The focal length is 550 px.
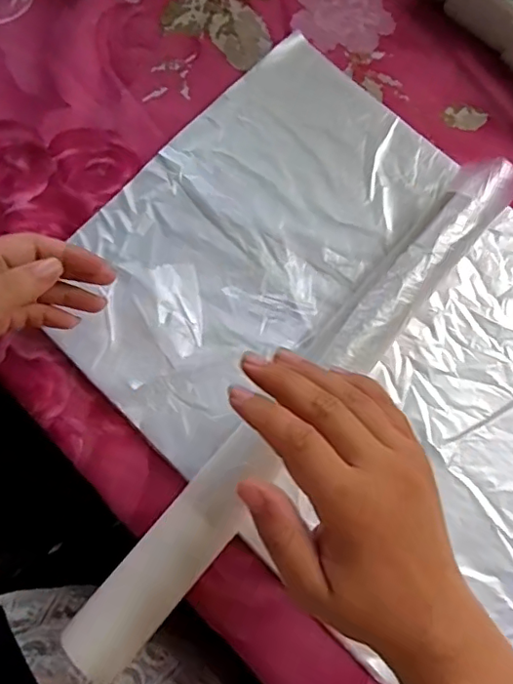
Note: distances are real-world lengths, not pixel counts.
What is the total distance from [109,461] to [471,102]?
0.388m

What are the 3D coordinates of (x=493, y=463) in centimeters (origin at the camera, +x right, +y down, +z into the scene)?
(15.6, 8.0, 36.1)

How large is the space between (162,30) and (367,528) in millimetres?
410

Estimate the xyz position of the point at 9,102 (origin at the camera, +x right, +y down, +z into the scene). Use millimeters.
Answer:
(-190, -184, 417)

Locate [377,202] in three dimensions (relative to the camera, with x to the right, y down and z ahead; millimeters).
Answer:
(92, -105, 402)

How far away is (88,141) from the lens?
1.353 ft

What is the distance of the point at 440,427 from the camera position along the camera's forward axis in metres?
0.366

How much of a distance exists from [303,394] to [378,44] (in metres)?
0.343

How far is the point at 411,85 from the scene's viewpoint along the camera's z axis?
16.87 inches

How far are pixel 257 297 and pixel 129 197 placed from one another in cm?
12.0

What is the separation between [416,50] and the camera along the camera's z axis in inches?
17.11

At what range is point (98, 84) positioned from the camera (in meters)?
0.420

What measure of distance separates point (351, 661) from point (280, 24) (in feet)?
1.519

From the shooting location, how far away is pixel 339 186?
0.403 m

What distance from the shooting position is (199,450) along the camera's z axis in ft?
1.178

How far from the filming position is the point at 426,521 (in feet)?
0.753

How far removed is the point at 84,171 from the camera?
40.8 cm

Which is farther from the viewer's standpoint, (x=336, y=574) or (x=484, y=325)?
(x=484, y=325)

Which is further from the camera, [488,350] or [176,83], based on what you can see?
[176,83]

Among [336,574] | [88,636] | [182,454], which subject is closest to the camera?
[336,574]

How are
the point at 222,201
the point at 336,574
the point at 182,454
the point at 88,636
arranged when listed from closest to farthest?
the point at 336,574, the point at 88,636, the point at 182,454, the point at 222,201

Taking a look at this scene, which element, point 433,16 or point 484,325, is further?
point 433,16

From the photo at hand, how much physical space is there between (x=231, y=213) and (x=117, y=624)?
26.5 centimetres
